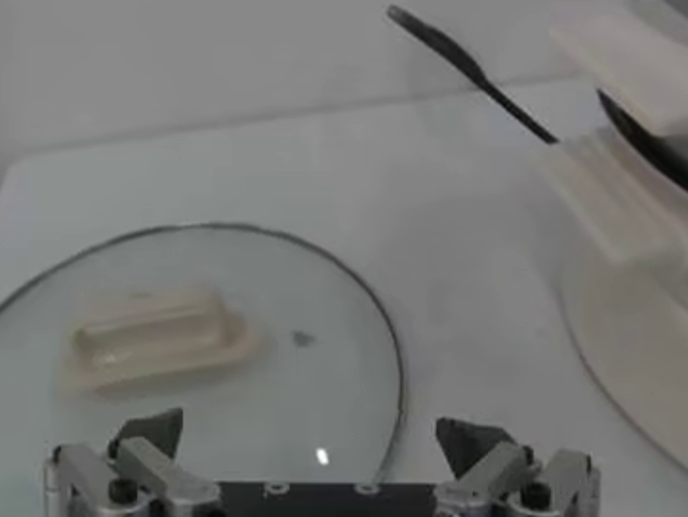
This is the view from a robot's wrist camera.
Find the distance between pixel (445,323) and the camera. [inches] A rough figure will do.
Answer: 15 inches.
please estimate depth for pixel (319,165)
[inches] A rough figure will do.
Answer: 21 inches.
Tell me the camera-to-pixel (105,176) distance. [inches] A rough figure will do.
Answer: 21 inches.
